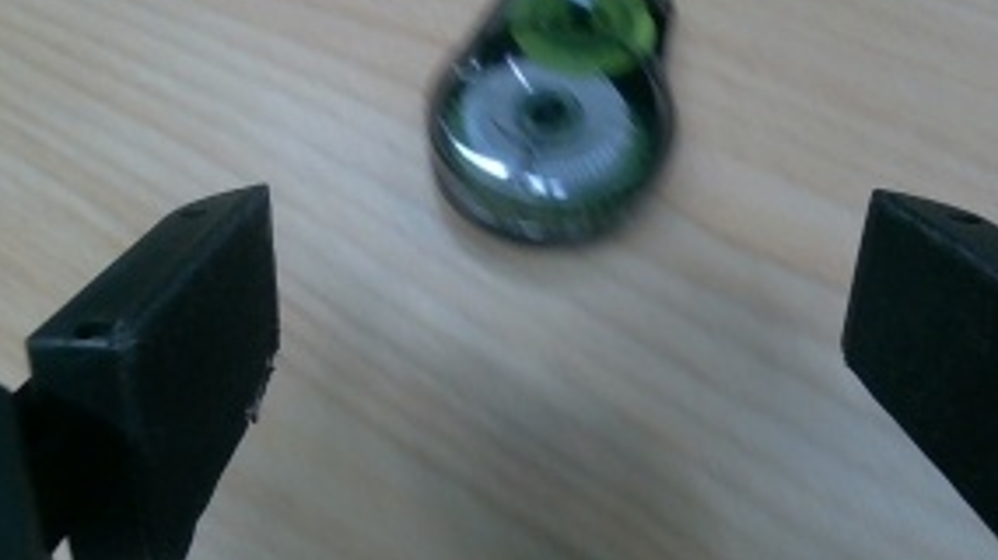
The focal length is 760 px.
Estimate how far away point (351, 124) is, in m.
0.164
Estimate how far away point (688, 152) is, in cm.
16.2
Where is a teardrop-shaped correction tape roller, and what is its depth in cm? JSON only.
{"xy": [551, 103], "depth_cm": 14.9}
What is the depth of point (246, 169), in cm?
15.8
